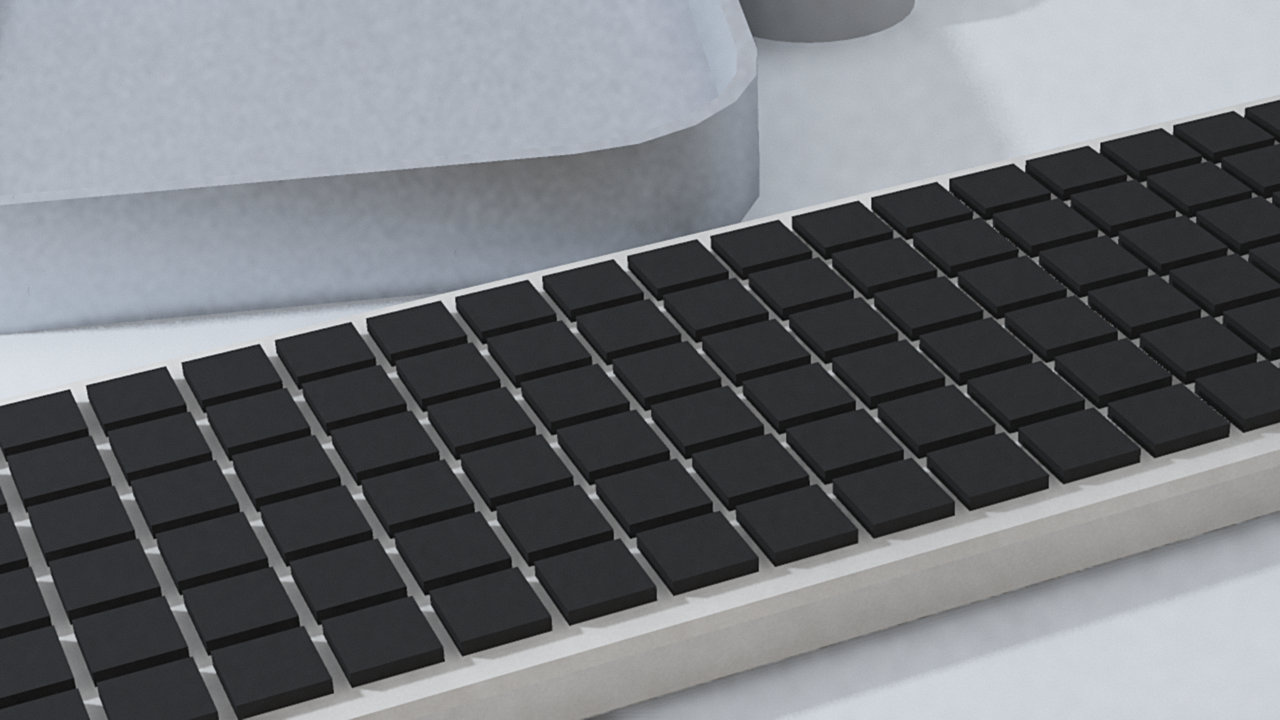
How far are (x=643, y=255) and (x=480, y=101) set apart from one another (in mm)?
118

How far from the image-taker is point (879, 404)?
0.479 meters

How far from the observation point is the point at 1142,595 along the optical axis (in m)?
0.452

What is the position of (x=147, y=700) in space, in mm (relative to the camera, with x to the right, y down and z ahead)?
(-79, 55, 411)

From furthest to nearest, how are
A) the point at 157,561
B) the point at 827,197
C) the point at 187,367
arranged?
the point at 827,197, the point at 187,367, the point at 157,561

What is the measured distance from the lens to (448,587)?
434 millimetres

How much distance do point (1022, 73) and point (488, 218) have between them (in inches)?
6.45

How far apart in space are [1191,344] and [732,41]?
15.1cm

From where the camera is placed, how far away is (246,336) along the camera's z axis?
0.546m

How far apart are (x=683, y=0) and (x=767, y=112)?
0.069m

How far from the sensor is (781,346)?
1.637 feet

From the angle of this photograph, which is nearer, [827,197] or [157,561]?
[157,561]

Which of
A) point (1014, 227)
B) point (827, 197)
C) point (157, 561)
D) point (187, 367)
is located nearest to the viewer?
point (157, 561)

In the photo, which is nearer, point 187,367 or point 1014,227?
point 187,367

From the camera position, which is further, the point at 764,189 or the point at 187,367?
the point at 764,189

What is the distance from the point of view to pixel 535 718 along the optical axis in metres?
0.422

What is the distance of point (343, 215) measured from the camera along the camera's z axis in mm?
547

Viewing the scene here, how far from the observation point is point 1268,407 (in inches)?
18.58

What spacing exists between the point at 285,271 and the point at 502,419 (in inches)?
3.65

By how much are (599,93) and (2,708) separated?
0.271 metres

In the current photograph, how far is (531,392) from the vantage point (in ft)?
1.602

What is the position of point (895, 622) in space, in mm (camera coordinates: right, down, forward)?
(44, 45, 444)

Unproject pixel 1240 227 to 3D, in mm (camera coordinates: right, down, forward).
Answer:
(125, -27, 533)
